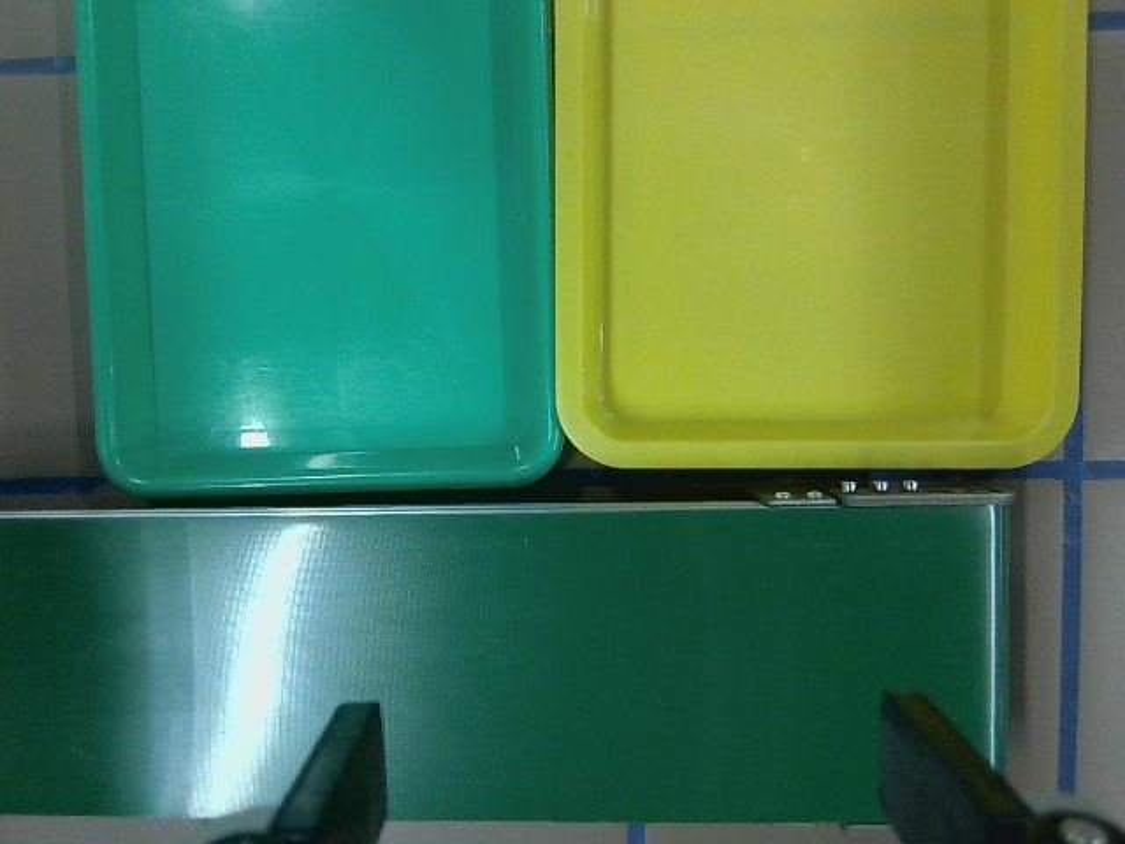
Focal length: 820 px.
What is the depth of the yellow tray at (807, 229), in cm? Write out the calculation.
True size ≈ 26.3 cm
Edge pixels: (558, 234), (1081, 234)
Size in pixels = 1081 − 558 = 523 px
Distance = focal length × true size ÷ size in pixels = 820 × 26.3 ÷ 523 = 41.2 cm
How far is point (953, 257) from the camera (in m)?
0.436
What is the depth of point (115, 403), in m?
0.442
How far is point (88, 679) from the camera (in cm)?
40.2
